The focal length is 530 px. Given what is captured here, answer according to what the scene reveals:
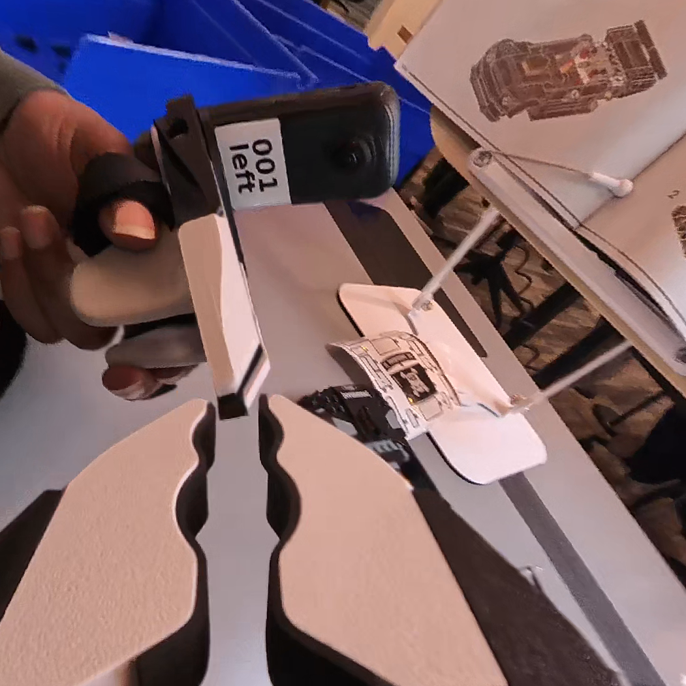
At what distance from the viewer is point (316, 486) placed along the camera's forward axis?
0.094m

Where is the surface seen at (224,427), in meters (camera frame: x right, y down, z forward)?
(-0.075, 0.053, 0.315)

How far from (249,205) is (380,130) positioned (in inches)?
2.69

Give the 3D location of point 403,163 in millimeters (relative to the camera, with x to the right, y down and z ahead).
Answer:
(70, -240, 824)

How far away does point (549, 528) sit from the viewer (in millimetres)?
469

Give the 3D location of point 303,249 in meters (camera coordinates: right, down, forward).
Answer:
(-0.045, -0.088, 0.544)

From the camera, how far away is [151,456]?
9.6cm

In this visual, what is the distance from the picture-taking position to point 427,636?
6.7cm

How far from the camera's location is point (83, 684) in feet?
0.171

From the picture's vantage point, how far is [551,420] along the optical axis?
2.054ft

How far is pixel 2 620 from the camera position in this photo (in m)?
0.058

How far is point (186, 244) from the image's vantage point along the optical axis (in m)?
0.160

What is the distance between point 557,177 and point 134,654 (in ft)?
1.371

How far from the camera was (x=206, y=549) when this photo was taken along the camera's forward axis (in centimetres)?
24.8
